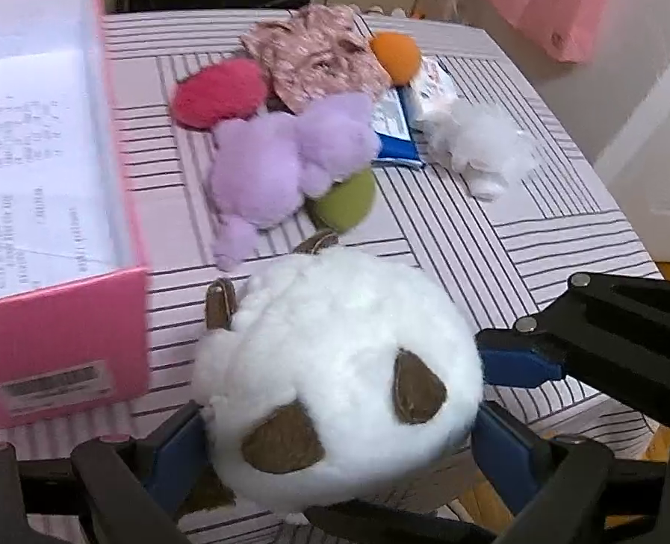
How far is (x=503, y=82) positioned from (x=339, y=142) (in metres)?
0.29

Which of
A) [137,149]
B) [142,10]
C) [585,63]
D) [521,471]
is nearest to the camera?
[521,471]

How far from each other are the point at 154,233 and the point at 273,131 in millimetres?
88

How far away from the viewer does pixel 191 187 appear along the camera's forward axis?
33.0 centimetres

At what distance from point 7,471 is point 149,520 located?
0.03 meters

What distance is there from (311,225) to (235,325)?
7.42 inches

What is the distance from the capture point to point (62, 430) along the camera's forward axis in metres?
0.23

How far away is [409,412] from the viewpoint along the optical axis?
5.09 inches

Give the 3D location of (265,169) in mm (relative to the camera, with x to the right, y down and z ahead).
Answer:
(-37, -55, 293)

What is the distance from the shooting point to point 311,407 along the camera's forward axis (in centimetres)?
12.9

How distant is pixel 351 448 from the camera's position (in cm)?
12.6

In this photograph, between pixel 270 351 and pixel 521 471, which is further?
pixel 270 351

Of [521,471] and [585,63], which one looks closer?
[521,471]

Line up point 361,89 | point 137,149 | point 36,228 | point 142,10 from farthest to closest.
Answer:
1. point 142,10
2. point 361,89
3. point 137,149
4. point 36,228

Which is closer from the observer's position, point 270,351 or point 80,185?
point 270,351

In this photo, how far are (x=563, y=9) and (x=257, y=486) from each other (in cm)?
103.6

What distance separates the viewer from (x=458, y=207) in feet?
1.25

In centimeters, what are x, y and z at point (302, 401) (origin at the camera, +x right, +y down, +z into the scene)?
(-0.8, 3.1, 13.0)

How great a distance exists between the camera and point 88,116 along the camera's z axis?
1.097 feet

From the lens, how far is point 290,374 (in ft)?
0.43

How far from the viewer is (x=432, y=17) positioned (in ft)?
4.16

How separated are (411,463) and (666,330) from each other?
0.317 feet

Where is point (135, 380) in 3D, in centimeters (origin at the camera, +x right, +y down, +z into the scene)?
(-8.7, 4.7, 22.9)
